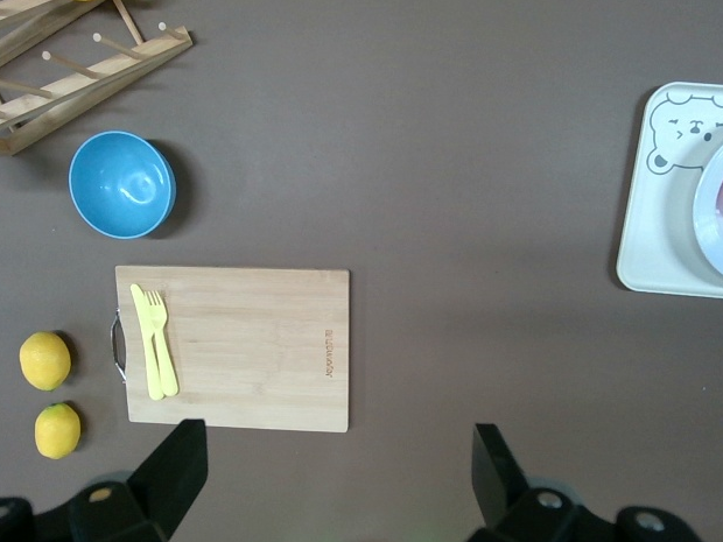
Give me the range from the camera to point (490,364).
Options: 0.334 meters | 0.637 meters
0.637 meters
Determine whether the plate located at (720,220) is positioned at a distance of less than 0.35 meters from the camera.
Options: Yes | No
No
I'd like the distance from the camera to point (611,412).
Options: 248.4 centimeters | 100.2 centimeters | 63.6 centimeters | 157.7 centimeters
63.6 centimeters
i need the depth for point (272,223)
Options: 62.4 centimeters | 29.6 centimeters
62.4 centimeters
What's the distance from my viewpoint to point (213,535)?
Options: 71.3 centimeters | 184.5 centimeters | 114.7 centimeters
71.3 centimeters
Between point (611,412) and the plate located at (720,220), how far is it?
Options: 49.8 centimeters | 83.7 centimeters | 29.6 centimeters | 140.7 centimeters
29.6 centimeters
